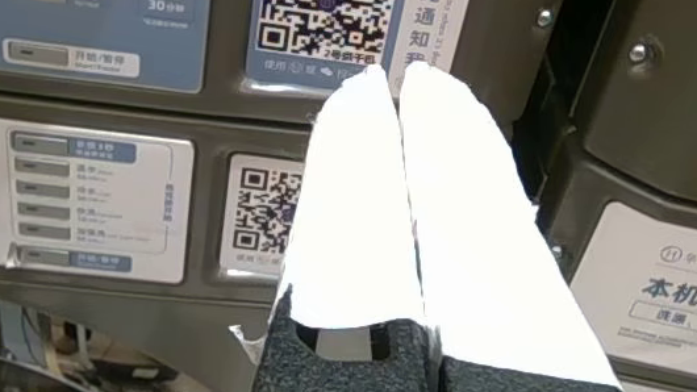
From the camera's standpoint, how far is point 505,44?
16.91 inches

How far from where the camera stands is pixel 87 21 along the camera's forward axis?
0.398 metres

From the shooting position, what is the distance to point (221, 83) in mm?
426

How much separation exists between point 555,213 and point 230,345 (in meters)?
0.219

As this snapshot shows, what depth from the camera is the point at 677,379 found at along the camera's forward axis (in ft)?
1.774

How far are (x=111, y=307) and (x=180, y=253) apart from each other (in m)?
0.065

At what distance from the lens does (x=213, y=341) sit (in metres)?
0.555

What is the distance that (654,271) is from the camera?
490mm

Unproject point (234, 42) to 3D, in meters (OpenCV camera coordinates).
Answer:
(-0.055, -0.074, 0.411)

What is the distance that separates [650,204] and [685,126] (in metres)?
0.052

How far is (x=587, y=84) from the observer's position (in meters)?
0.462

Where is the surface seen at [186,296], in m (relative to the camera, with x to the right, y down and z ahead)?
(-0.098, 0.060, 0.526)

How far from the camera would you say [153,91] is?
0.426 m

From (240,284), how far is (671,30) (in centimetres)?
27.9

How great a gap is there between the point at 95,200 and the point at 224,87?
0.104 metres

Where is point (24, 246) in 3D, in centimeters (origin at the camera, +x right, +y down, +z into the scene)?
(-18.5, 2.9, 49.1)

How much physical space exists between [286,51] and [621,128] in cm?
17.9

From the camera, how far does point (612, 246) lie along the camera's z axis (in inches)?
19.23
